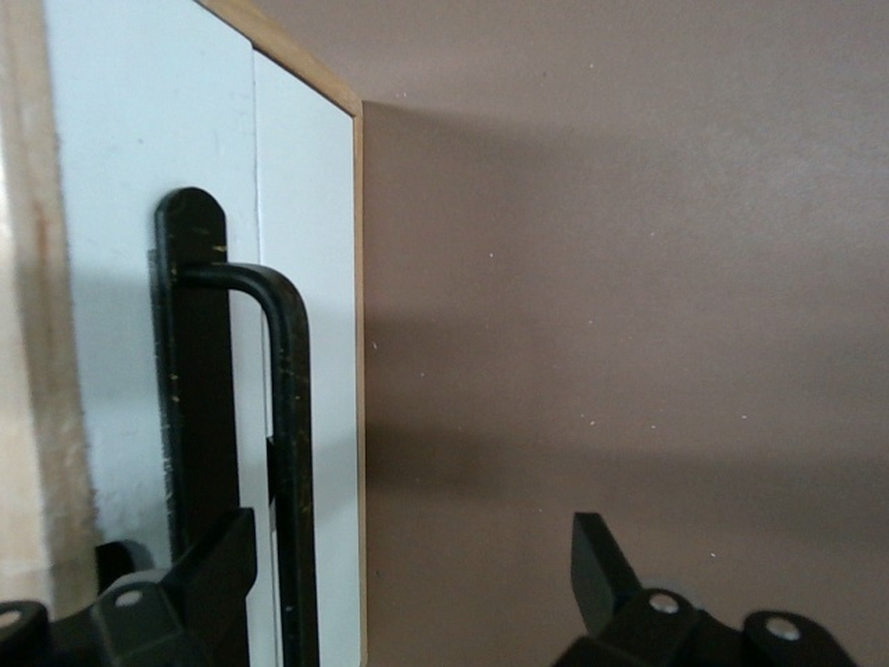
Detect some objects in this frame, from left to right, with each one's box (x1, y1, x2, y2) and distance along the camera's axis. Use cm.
- white wooden door: [46, 0, 361, 667], 13.8 cm
- black metal door handle: [157, 188, 319, 667], 15.0 cm

